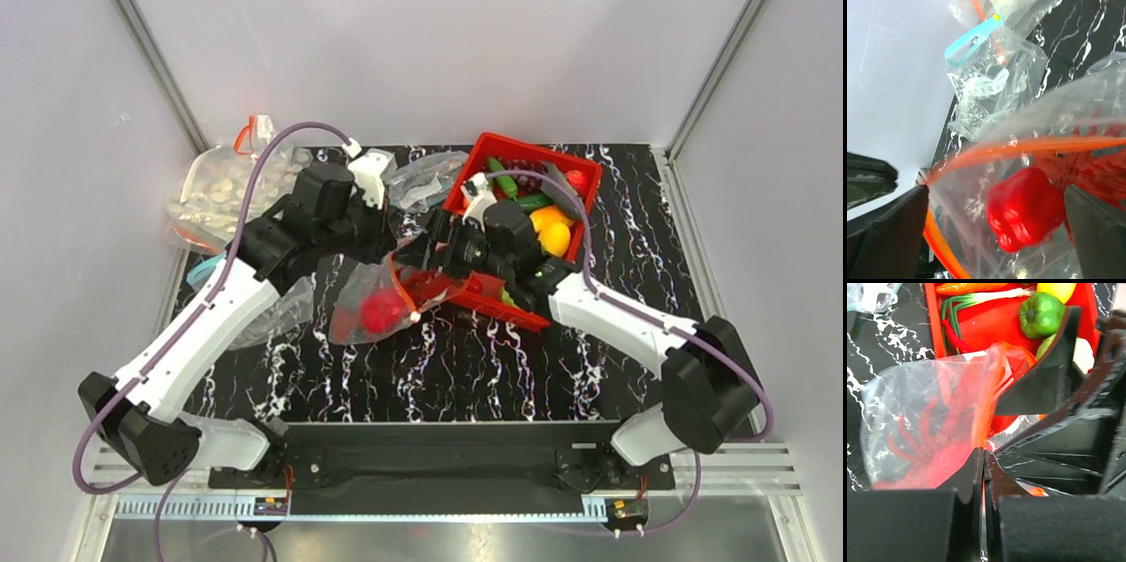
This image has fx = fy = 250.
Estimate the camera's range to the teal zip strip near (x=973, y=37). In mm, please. 434 millimeters
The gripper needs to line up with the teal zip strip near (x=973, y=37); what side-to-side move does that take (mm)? 41 millimeters to the left
